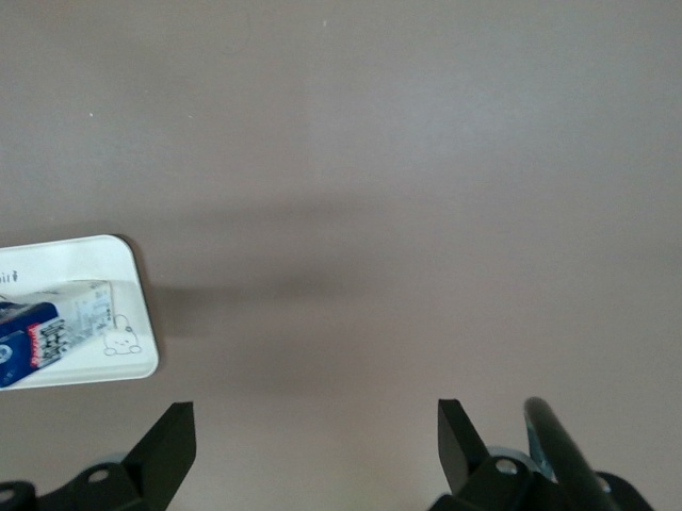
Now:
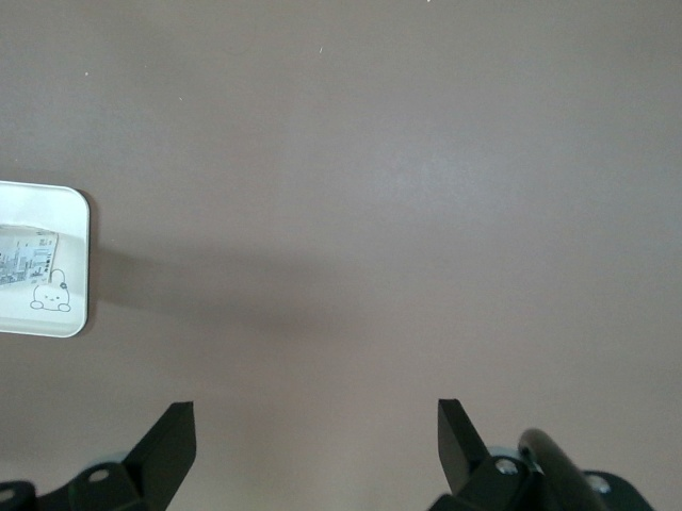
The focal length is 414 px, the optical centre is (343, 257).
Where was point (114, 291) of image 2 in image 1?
[176, 324]
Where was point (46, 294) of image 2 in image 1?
[115, 340]
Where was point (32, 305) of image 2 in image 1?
[106, 352]
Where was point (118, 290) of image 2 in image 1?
[180, 322]
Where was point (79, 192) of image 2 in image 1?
[117, 236]
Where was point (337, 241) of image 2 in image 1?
[387, 228]
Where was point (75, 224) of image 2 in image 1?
[122, 268]
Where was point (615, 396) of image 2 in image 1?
out of view
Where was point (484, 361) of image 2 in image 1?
[570, 320]
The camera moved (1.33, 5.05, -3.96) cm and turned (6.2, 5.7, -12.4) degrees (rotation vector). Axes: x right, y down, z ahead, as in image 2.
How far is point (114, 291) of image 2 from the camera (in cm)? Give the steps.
In image 1: (176, 324)
Lens distortion: small
Corrected for the turn = (176, 324) rotated by (-6.2, -5.7, 12.4) degrees = (106, 330)
Parallax in y = 330 - 291 = 39 px
Pixels from centre = 330 - 257 = 73 px
Depth = (focal length · move down - pixels from centre · move ahead) / parallax = (414 · 5.05 - 73 · (-3.96)) / 39 = (2090.7 - (-289.08)) / 39 = 2379.78 / 39 = 61.0 cm
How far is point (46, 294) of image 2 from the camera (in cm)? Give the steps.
In image 1: (115, 340)
Lens distortion: small
Corrected for the turn = (115, 340) rotated by (-6.2, -5.7, 12.4) degrees = (33, 334)
Parallax in y = 334 - 294 = 40 px
Pixels from centre = 334 - 257 = 77 px
Depth = (focal length · move down - pixels from centre · move ahead) / parallax = (414 · 5.05 - 77 · (-3.96)) / 40 = (2090.7 - (-304.92)) / 40 = 2395.62 / 40 = 59.9 cm
